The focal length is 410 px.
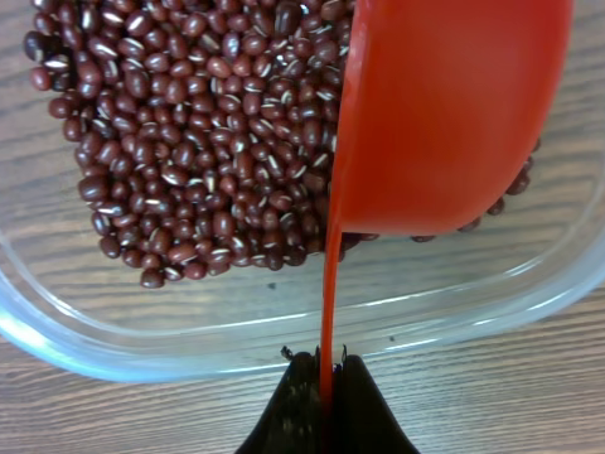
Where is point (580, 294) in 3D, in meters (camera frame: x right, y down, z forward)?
(0.119, 0.029, 0.165)

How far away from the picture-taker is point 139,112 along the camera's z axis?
4.98 inches

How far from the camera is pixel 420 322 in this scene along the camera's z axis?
0.178 m

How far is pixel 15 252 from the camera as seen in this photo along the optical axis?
0.186 metres

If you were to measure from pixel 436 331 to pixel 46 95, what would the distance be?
0.182 m

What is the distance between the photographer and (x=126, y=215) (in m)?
0.129

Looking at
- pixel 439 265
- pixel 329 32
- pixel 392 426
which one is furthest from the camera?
pixel 439 265

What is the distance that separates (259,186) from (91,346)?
134 mm

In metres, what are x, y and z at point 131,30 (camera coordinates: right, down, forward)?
(-0.047, -0.055, 0.117)

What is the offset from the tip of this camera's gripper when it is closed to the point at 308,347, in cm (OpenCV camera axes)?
(-0.5, 2.1, 9.5)

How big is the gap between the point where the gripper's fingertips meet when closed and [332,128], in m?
0.068

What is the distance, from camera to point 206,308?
187 mm

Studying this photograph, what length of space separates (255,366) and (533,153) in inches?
6.00

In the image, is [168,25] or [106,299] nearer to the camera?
[168,25]

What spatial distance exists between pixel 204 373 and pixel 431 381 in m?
0.109

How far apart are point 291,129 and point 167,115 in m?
0.038

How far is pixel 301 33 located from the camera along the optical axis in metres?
0.119

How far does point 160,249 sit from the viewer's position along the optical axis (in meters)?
0.128

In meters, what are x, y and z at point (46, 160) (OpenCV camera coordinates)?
(-0.099, -0.026, 0.167)

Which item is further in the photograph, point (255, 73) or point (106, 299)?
point (106, 299)

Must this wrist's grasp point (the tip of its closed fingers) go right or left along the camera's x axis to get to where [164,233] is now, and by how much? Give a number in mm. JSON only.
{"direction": "left", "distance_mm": 50}

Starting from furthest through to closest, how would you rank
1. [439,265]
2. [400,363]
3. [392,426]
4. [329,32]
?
[400,363]
[439,265]
[329,32]
[392,426]

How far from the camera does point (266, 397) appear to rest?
205 mm

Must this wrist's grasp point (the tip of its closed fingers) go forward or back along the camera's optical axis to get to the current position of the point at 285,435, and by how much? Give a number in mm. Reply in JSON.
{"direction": "back", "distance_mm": 36}

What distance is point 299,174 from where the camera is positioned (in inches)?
4.87

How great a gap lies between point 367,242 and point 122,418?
15.9 centimetres

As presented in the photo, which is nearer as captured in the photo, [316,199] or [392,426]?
[392,426]
